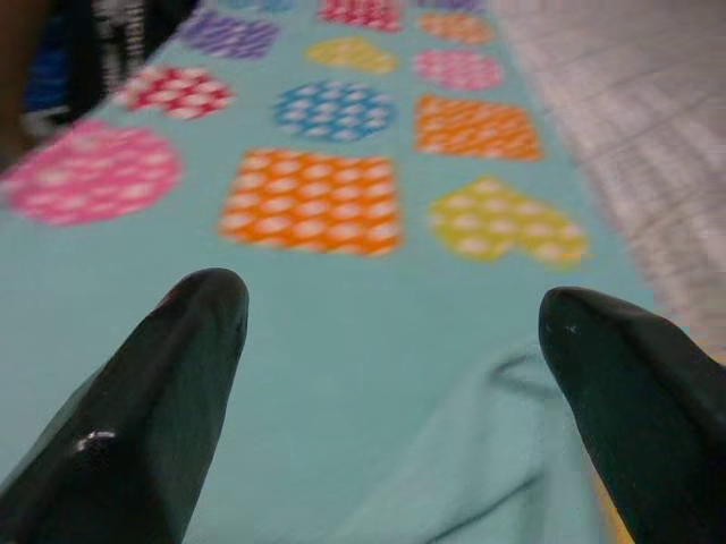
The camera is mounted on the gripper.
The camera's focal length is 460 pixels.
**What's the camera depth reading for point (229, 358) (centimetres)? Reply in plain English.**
The camera is 9 centimeters from point (229, 358).

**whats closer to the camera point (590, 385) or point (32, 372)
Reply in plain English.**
It looks like point (590, 385) is nearer.

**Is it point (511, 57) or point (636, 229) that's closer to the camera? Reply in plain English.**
Point (636, 229) is nearer.

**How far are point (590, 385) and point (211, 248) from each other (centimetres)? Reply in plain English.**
About 28 centimeters.

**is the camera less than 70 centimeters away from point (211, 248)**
yes

